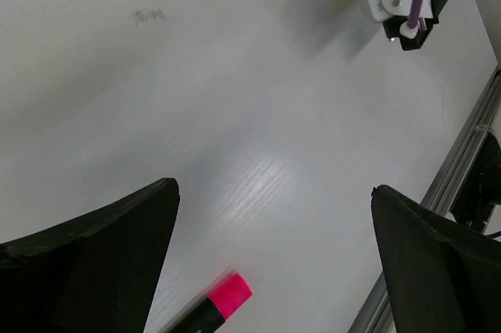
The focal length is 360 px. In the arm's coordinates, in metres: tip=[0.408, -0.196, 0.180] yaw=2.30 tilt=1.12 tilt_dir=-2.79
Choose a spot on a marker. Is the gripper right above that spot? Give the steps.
Marker: pixel (215, 308)
Spot straight below the gripper: (152, 188)
Gap right in the image ≈ 0.052 m
Gap up in the image ≈ -0.098 m
Image right, in the arm's axes = (cos(yaw), sin(yaw)) = (cos(2.30), sin(2.30)) = (-0.666, 0.746)
Image up, in the arm's axes = (-sin(yaw), cos(yaw)) = (-0.746, -0.666)
Move = gap right × image right + gap up × image up = 0.052 × (-0.666, 0.746) + (-0.098) × (-0.746, -0.666) = (0.038, 0.104) m
Target = tip + move = (0.408, -0.196) + (0.038, 0.104) = (0.446, -0.092) m
Distance to move = √(0.038² + 0.104²) = 0.111 m
Lined up (within 0.02 m)? 0.111 ≥ 0.02, so no
